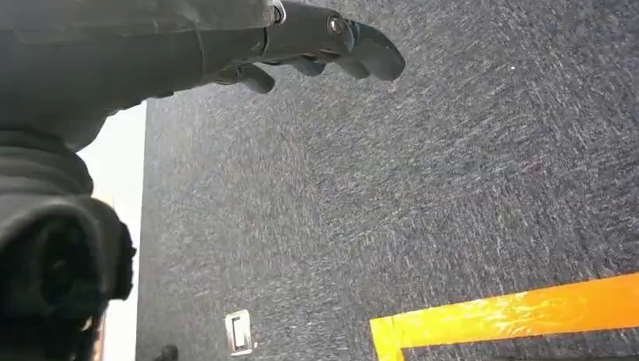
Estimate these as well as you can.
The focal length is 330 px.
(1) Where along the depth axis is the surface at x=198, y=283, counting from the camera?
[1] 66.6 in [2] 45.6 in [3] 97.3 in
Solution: [2]
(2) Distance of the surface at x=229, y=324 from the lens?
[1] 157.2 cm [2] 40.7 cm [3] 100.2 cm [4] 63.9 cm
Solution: [3]
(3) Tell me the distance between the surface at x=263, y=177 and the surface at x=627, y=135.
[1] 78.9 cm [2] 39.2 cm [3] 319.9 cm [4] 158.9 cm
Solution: [1]
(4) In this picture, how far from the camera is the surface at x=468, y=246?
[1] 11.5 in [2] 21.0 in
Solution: [2]
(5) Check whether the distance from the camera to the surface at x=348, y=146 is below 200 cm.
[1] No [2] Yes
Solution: [2]
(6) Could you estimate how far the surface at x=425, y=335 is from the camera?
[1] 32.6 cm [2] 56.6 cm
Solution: [2]
